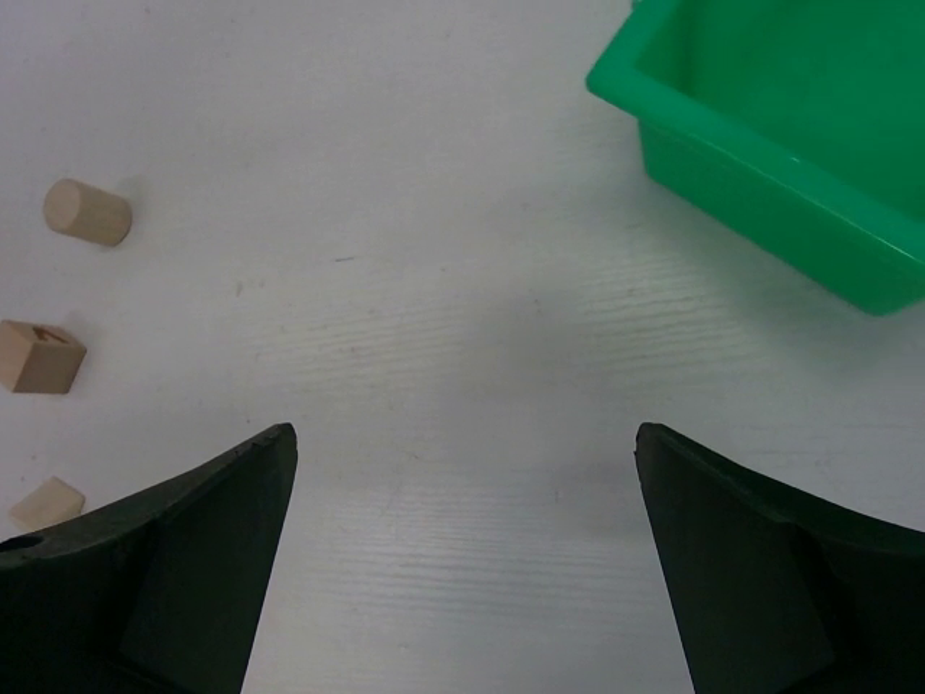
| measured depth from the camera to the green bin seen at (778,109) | 20.7 cm |
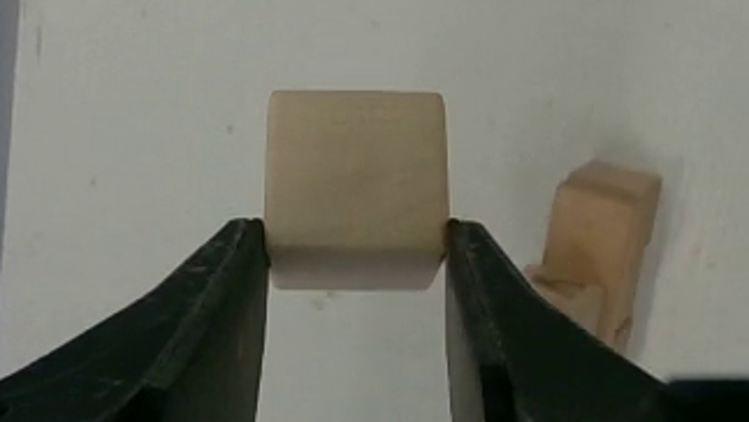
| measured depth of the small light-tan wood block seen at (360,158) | 15.6 cm |
